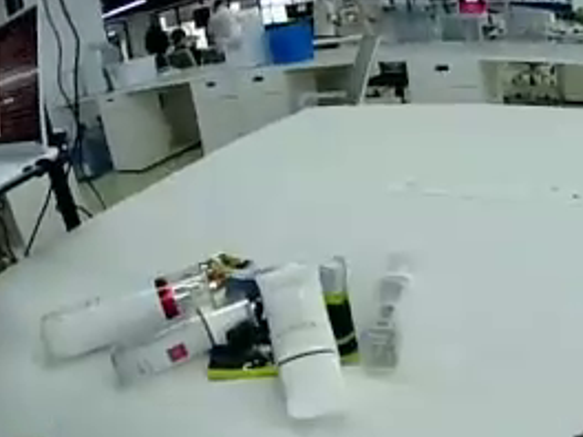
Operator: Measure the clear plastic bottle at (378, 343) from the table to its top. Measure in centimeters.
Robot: 2.9 cm
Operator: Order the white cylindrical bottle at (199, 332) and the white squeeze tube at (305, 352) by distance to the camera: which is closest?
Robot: The white squeeze tube
